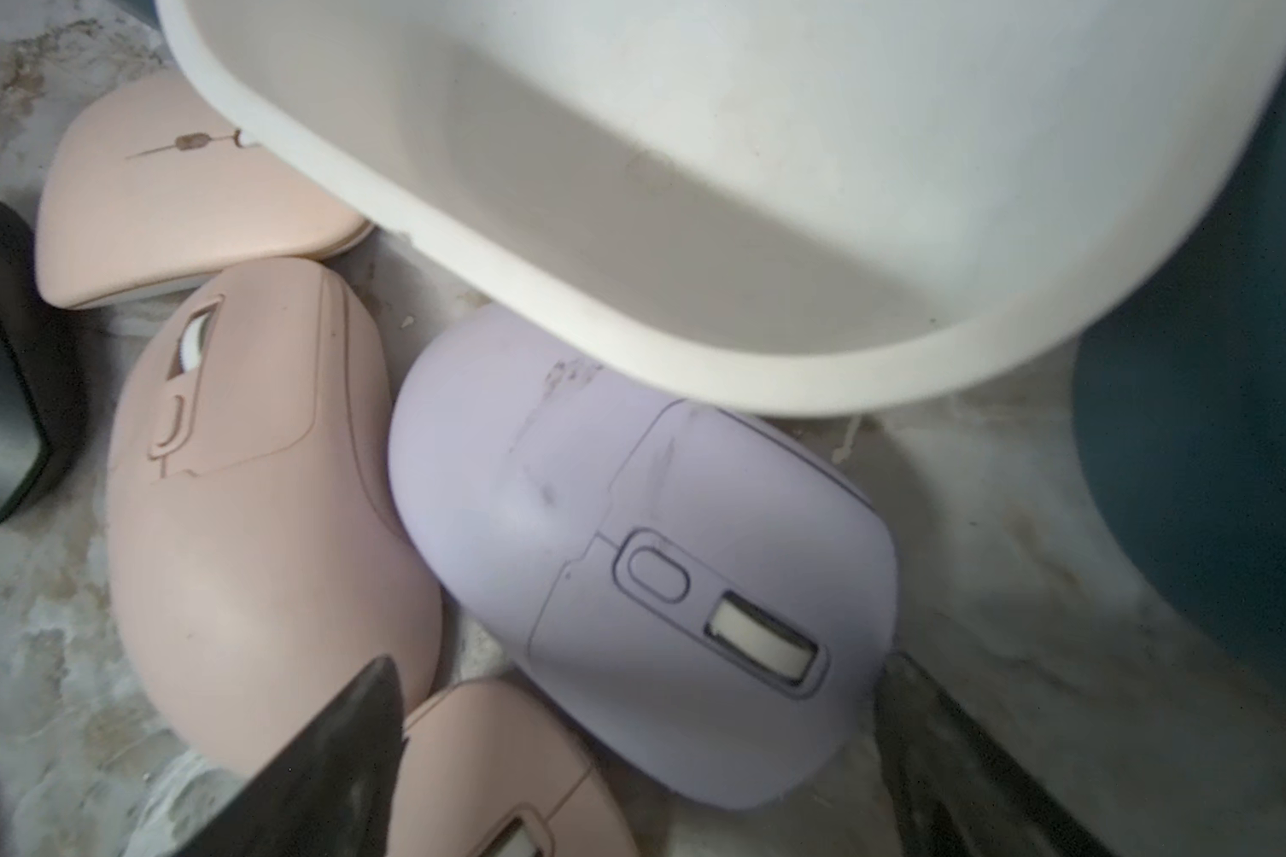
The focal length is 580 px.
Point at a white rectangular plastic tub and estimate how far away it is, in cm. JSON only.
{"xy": [809, 120], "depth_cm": 13.1}
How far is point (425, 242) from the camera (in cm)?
7.5
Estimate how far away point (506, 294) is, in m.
0.071
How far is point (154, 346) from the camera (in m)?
0.131
